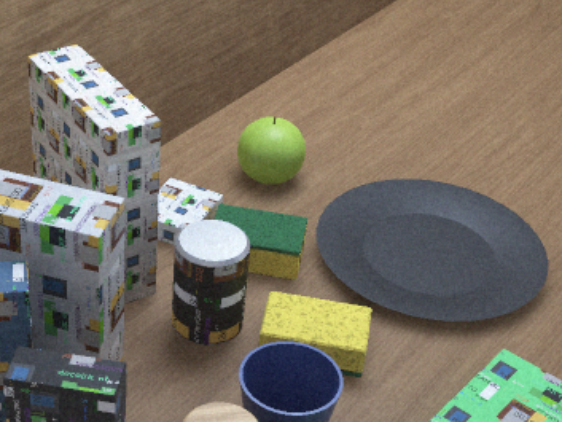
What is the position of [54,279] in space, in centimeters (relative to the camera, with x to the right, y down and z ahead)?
(-19.6, 5.9, 95.0)

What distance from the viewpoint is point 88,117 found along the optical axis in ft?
3.425

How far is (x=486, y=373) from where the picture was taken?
3.579 ft

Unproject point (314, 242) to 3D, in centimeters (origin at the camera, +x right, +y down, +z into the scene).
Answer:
(3.8, 3.7, 127.4)

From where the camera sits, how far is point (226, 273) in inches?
41.79

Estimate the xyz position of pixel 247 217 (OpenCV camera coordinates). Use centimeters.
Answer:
(-3.7, 0.7, 123.3)

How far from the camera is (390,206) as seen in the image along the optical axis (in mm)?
1332

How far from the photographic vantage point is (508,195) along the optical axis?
4.557 ft

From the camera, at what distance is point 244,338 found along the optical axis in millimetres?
1132

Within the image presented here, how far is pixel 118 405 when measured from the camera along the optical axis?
83.7 centimetres

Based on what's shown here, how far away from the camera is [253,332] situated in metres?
1.141

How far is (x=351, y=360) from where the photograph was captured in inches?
42.86
